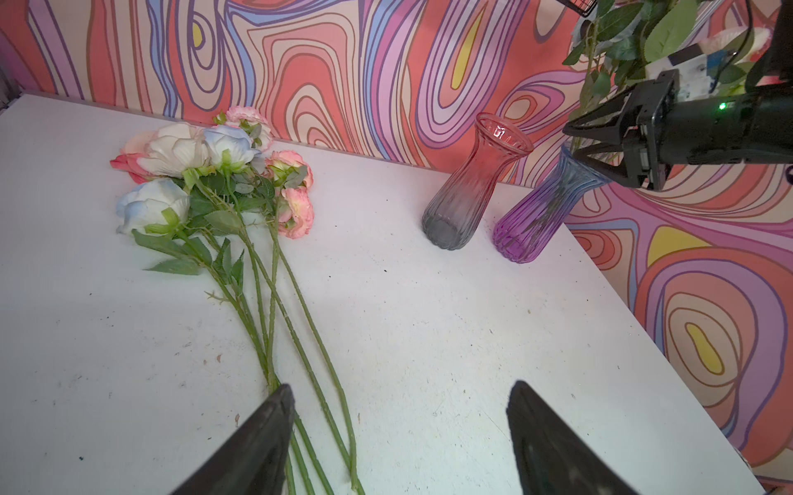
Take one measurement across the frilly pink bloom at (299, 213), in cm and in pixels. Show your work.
True span ≈ 4.2 cm
Endpoints: (283, 213), (313, 213)
Apparent span = 313 − 283 = 30 px
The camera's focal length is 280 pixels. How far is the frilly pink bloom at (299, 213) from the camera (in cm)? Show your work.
Depth = focal length × true span / apparent span = 280 × 4.2 / 30 = 39.2 cm
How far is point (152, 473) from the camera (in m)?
0.232
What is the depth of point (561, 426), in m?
0.073
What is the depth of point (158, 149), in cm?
34.4
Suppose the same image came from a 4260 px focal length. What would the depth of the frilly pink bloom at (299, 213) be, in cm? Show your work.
Depth = focal length × true span / apparent span = 4260 × 4.2 / 30 = 596.4 cm
